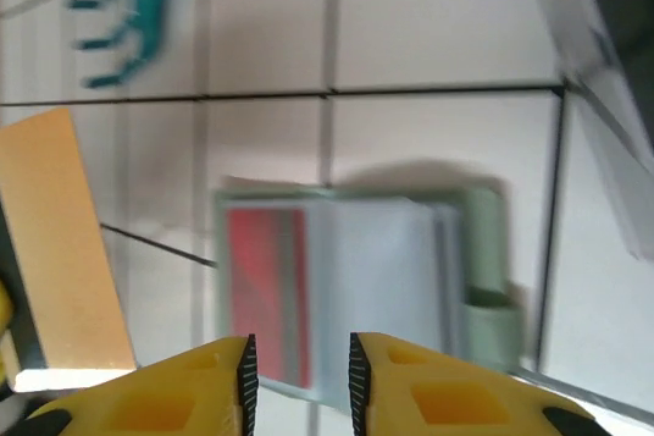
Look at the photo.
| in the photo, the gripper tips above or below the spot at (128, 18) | Below |
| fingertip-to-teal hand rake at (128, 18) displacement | Left by 12.0 centimetres, then up by 2.4 centimetres, then forward by 28.9 centimetres |
